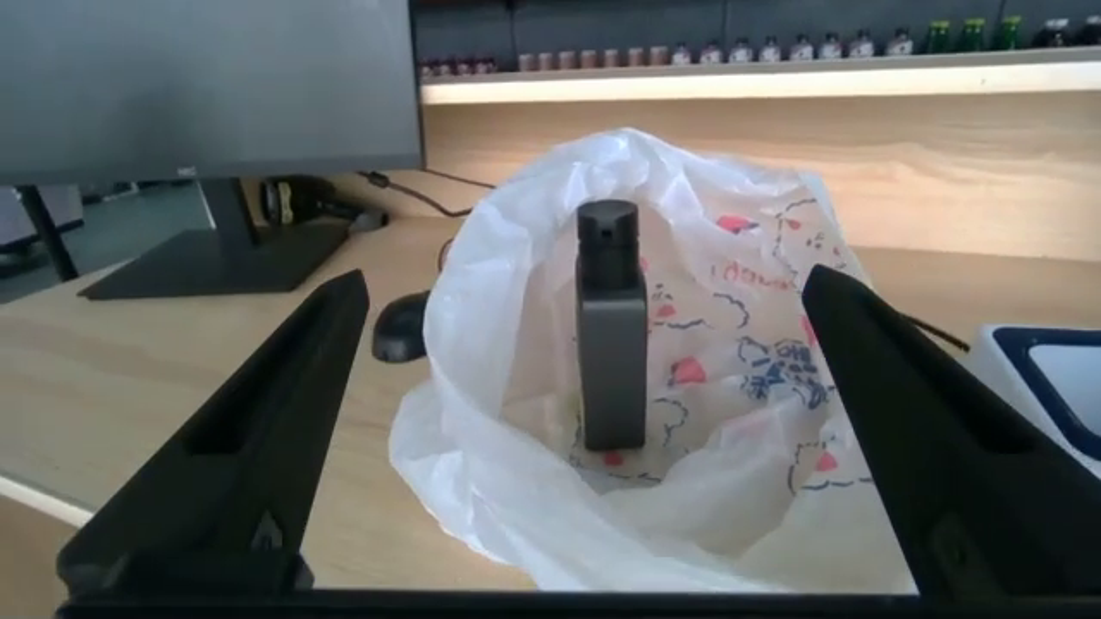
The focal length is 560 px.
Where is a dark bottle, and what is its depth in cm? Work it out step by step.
Pixel: (613, 344)
Endpoints: (612, 200), (612, 449)
Size in pixels = 449 - 200 = 249 px
Actual size ≈ 13.8 cm
Distance = focal length · actual size / size in pixels = 560 · 13.8 / 249 = 31.0 cm
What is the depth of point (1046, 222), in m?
0.508
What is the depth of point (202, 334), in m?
0.495
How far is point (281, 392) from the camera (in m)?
0.084
